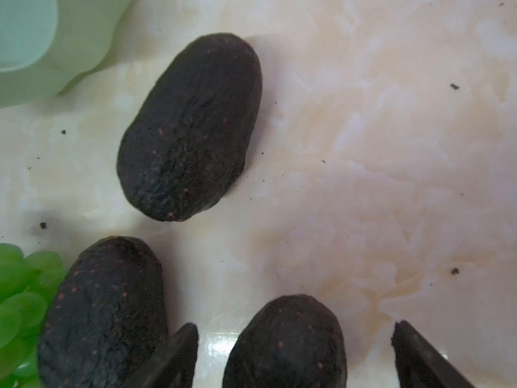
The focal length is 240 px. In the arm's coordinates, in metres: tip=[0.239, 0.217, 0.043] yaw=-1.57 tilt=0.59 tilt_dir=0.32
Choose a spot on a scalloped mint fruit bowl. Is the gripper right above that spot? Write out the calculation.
Scalloped mint fruit bowl: at (48, 30)
Spot straight below the gripper: (291, 336)
Error right in the picture: about -0.099 m
Error up in the picture: about 0.118 m
Picture right, in the arm's axes = (cos(yaw), sin(yaw)) = (cos(-1.57), sin(-1.57)) = (0.001, -1.000)
Picture up, in the arm's axes = (-sin(yaw), cos(yaw)) = (1.000, 0.001)
Move = error right * picture right + error up * picture up = -0.099 * (0.001, -1.000) + 0.118 * (1.000, 0.001) = (0.118, 0.099) m
Target = tip + move = (0.239, 0.217) + (0.118, 0.099) = (0.357, 0.316) m
Distance to move = sqrt(0.118^2 + 0.099^2) = 0.154 m
Lined up (within 0.02 m)? 0.154 >= 0.02, so no
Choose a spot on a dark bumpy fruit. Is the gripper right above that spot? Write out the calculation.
Dark bumpy fruit: at (185, 141)
Spot straight below the gripper: (291, 336)
Error right in the picture: about -0.043 m
Error up in the picture: about 0.074 m
Picture right, in the arm's axes = (cos(yaw), sin(yaw)) = (cos(-1.57), sin(-1.57)) = (0.001, -1.000)
Picture up, in the arm's axes = (-sin(yaw), cos(yaw)) = (1.000, 0.001)
Move = error right * picture right + error up * picture up = -0.043 * (0.001, -1.000) + 0.074 * (1.000, 0.001) = (0.074, 0.043) m
Target = tip + move = (0.239, 0.217) + (0.074, 0.043) = (0.313, 0.260) m
Distance to move = sqrt(0.074^2 + 0.043^2) = 0.086 m
Lined up (within 0.02 m)? 0.086 >= 0.02, so no
